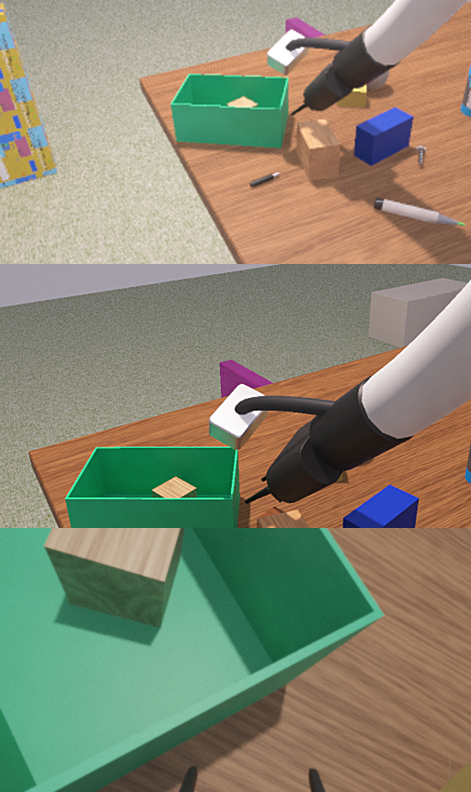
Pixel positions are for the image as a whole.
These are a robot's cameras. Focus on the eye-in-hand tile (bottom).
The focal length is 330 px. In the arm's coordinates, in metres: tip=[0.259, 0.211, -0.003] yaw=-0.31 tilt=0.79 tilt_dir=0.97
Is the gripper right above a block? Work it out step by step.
Block: pixel (119, 547)
Going straight down, the gripper lands at: (225, 774)
Error right in the image ≈ -0.047 m
Error up in the image ≈ 0.069 m
Image right, in the arm's axes = (cos(yaw), sin(yaw)) = (cos(-0.31), sin(-0.31)) = (0.952, -0.305)
Image up, in the arm's axes = (-sin(yaw), cos(yaw)) = (0.305, 0.952)
Move = error right * image right + error up * image up = -0.047 * (0.952, -0.305) + 0.069 * (0.305, 0.952) = (-0.024, 0.080) m
Target = tip + move = (0.259, 0.211) + (-0.024, 0.080) = (0.235, 0.291) m
Distance to move = sqrt((-0.024)^2 + 0.080^2) = 0.084 m
Lined up (within 0.02 m)? 0.084 >= 0.02, so no
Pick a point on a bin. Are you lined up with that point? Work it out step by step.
Bin: pixel (144, 675)
Going straight down, the gripper lands at: (225, 774)
Error right in the image ≈ -0.036 m
Error up in the image ≈ 0.038 m
Image right, in the arm's axes = (cos(yaw), sin(yaw)) = (cos(-0.31), sin(-0.31)) = (0.952, -0.305)
Image up, in the arm's axes = (-sin(yaw), cos(yaw)) = (0.305, 0.952)
Move = error right * image right + error up * image up = -0.036 * (0.952, -0.305) + 0.038 * (0.305, 0.952) = (-0.023, 0.047) m
Target = tip + move = (0.259, 0.211) + (-0.023, 0.047) = (0.236, 0.258) m
Distance to move = sqrt((-0.023)^2 + 0.047^2) = 0.052 m
Lined up (within 0.02 m)? 0.052 >= 0.02, so no
